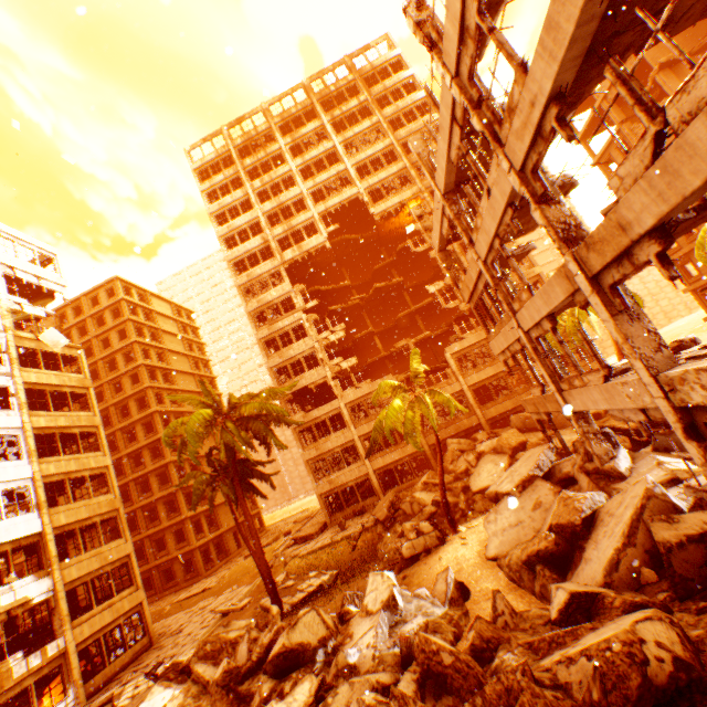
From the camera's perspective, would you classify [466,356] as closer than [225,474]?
No

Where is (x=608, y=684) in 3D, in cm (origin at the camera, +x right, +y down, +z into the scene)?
(283, 368, 393)

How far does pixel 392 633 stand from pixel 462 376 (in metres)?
23.0

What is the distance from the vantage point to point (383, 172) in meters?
34.1

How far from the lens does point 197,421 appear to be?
17734 millimetres

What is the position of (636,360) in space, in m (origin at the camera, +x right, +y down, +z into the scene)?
(5.82, 0.15, 7.26)

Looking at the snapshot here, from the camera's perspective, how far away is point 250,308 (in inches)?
1348

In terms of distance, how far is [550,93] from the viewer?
6.31 m

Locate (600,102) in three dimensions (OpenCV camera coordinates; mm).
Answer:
(22677, -23083, 32469)

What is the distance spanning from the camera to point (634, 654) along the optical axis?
391 cm

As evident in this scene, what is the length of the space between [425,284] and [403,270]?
3342 millimetres

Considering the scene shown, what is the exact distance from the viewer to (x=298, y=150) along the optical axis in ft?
126

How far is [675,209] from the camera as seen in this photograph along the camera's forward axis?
16.8ft

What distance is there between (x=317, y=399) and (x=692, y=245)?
38.1m

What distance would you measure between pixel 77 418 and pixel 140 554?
26902 millimetres

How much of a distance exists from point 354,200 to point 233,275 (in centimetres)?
1423

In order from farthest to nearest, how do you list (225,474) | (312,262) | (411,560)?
(312,262) → (225,474) → (411,560)

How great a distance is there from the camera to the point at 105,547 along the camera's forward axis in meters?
22.0

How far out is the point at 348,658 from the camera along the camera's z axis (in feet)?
26.7

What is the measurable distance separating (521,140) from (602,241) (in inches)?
112

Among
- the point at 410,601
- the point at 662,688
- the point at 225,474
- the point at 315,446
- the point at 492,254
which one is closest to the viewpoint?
the point at 662,688

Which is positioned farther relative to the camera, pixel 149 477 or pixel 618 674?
pixel 149 477

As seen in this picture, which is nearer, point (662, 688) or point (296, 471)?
point (662, 688)
